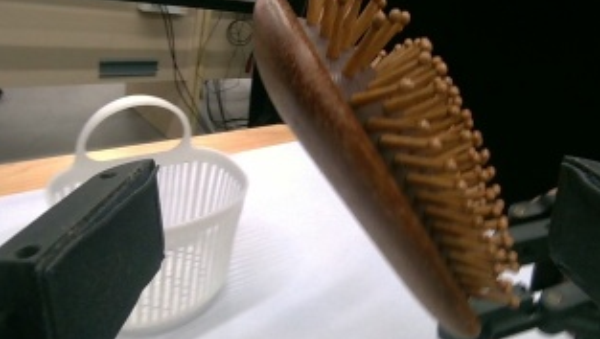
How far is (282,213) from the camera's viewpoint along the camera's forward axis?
1.541ft

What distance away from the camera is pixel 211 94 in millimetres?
1806

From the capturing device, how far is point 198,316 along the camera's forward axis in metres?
0.321

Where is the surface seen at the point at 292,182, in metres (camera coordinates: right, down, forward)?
(-0.009, 0.017, 0.535)

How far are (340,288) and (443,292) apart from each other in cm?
27.5

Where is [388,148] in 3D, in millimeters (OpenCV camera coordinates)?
(23, -5, 106)

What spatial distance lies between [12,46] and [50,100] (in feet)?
2.582

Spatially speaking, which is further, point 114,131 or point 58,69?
point 114,131

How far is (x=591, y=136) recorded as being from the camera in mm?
1035

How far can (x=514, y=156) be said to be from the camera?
119.3 centimetres

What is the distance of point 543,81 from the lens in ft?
3.587

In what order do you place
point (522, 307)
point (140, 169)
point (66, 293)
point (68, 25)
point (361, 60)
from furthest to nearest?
point (68, 25) → point (522, 307) → point (361, 60) → point (140, 169) → point (66, 293)

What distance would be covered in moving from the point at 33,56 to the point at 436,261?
4.948 feet

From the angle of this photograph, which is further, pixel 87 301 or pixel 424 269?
pixel 424 269

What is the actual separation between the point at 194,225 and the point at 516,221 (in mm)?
188

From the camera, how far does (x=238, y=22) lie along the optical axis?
5.571 feet

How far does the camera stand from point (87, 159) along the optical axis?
29.4 centimetres

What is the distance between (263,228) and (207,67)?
1.409 metres

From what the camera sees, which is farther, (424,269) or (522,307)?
(522,307)

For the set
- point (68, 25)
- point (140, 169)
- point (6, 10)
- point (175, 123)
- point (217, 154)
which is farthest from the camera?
point (175, 123)

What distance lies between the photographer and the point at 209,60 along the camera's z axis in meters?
1.706

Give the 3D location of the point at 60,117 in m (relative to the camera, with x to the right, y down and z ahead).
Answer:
(-1.053, -0.229, 1.843)

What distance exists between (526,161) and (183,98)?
127.2cm
